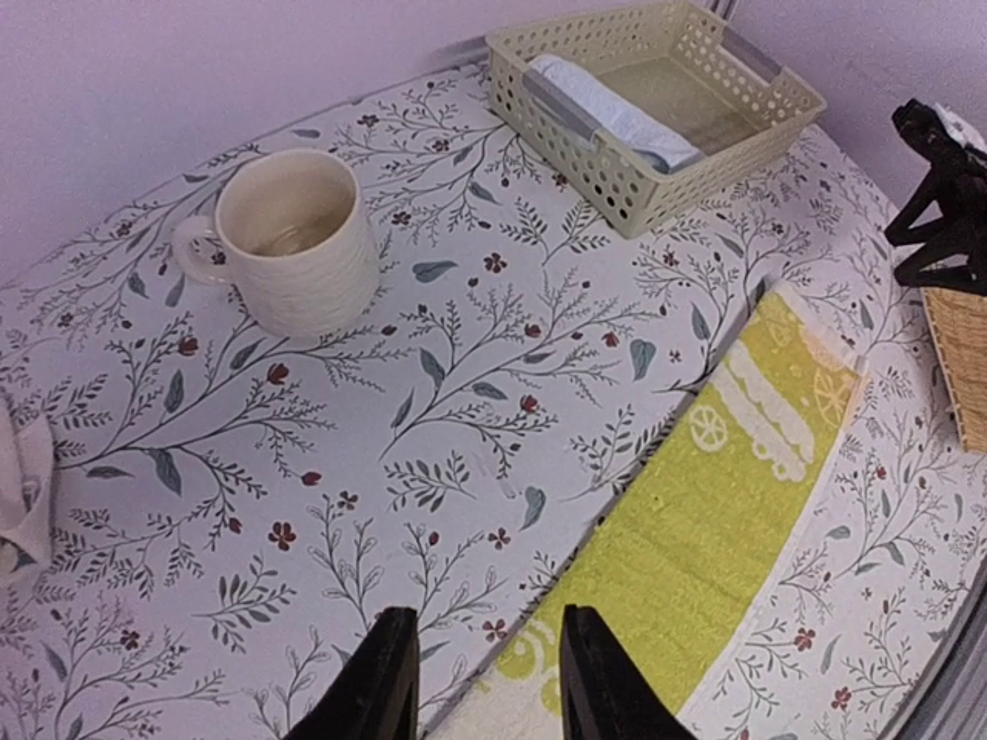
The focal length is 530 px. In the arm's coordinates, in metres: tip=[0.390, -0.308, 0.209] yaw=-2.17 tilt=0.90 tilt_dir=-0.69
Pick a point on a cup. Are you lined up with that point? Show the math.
Cup: pixel (289, 222)
Where the gripper would land if lowered straight down: (449, 607)
Offset right in the picture ~ -0.121 m
Offset up in the picture ~ 0.242 m
Picture right, in the arm's axes = (cos(yaw), sin(yaw)) = (cos(-2.17), sin(-2.17)) = (-0.564, -0.826)
Picture up, in the arm's axes = (-sin(yaw), cos(yaw)) = (0.826, -0.564)
Move = offset right * picture right + offset up * picture up = -0.121 * (-0.564, -0.826) + 0.242 * (0.826, -0.564) = (0.268, -0.037) m
Goal = tip + move = (0.390, -0.308) + (0.268, -0.037) = (0.658, -0.345) m
Length of the move = sqrt(0.268**2 + (-0.037)**2) = 0.271 m
Lined up (within 0.02 m)? 0.271 >= 0.02, so no
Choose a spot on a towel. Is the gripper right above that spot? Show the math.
Towel: pixel (683, 566)
Where the gripper would land if lowered straight down: (449, 607)
Offset right in the picture ~ 0.143 m
Offset up in the picture ~ 0.020 m
Picture right, in the arm's axes = (cos(yaw), sin(yaw)) = (cos(-2.17), sin(-2.17)) = (-0.564, -0.826)
Picture up, in the arm's axes = (-sin(yaw), cos(yaw)) = (0.826, -0.564)
Move = offset right * picture right + offset up * picture up = 0.143 * (-0.564, -0.826) + 0.020 * (0.826, -0.564) = (-0.064, -0.129) m
Goal = tip + move = (0.390, -0.308) + (-0.064, -0.129) = (0.326, -0.437) m
Length of the move = sqrt((-0.064)**2 + (-0.129)**2) = 0.144 m
Lined up (within 0.02 m)? 0.144 >= 0.02, so no
